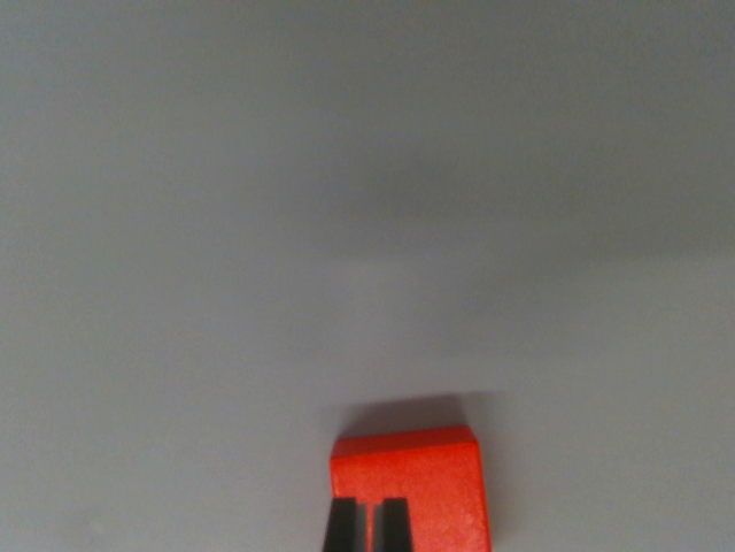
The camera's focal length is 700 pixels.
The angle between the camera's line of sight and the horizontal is 88 deg.
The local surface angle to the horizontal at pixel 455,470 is 4 deg.
